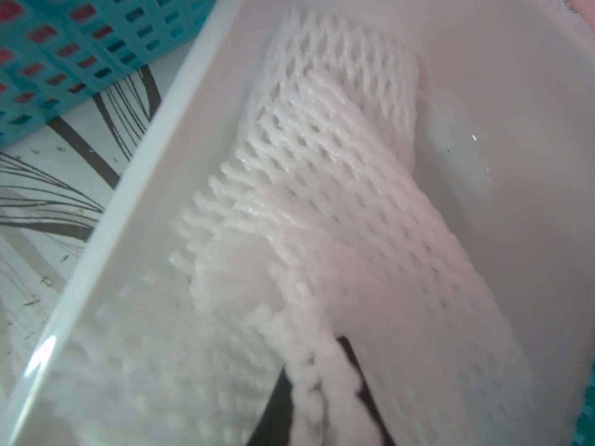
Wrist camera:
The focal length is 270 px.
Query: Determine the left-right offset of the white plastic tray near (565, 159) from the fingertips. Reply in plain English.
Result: Measured sideways from the fingers, the position of the white plastic tray is 11.0 centimeters to the right.
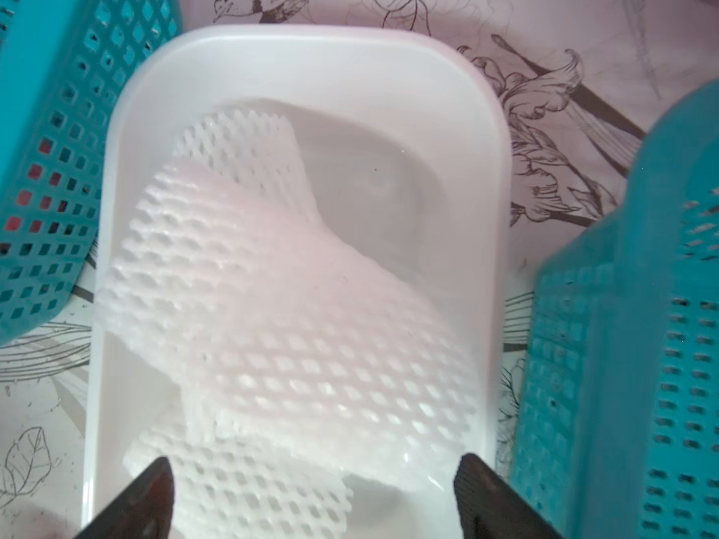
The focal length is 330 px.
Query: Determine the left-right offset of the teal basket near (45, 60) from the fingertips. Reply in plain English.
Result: Measured sideways from the fingers, the position of the teal basket near (45, 60) is 8.1 centimeters to the left.
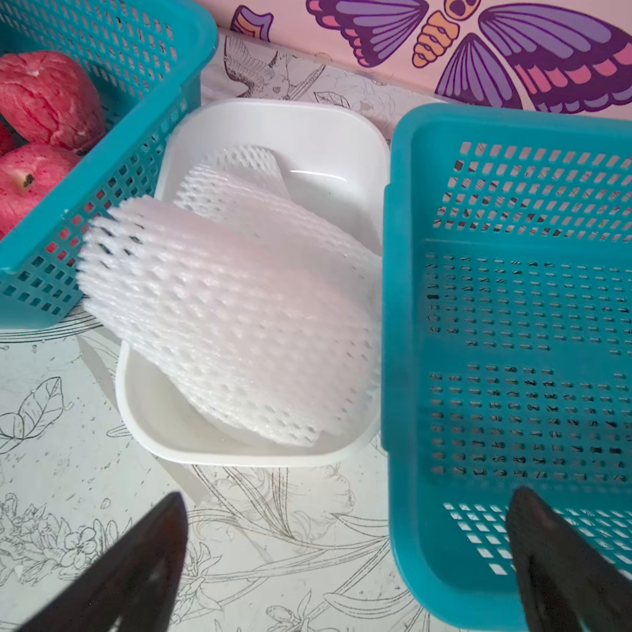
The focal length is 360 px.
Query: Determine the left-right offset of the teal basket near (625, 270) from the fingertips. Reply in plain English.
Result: Measured sideways from the fingers, the position of the teal basket near (625, 270) is 24.7 centimeters to the right.
